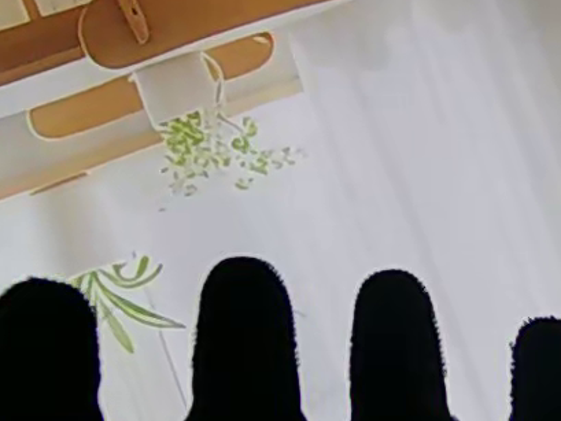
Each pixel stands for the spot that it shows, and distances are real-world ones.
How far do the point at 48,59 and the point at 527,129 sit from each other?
0.288 m

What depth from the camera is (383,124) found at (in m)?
0.454

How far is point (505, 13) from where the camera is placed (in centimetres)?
46.2

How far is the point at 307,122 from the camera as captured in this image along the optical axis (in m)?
0.456

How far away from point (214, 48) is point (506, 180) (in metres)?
0.194

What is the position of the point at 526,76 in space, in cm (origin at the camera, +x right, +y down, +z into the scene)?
(15.5, -8.6, 45.6)

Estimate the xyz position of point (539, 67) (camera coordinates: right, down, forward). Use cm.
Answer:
(16.5, -9.1, 45.6)

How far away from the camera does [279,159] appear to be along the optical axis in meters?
0.454

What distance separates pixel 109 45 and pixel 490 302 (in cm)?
27.3

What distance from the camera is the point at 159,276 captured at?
17.79 inches

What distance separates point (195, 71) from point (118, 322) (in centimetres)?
15.2

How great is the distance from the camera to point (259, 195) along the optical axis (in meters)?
0.452

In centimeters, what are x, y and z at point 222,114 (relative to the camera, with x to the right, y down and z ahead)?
(-3.1, -5.7, 45.9)

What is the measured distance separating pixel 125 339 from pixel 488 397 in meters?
0.213

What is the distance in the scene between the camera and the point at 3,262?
461mm

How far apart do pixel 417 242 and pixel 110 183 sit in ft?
0.596

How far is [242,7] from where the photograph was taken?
0.465 m

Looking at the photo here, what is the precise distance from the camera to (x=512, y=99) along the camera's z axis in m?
0.454
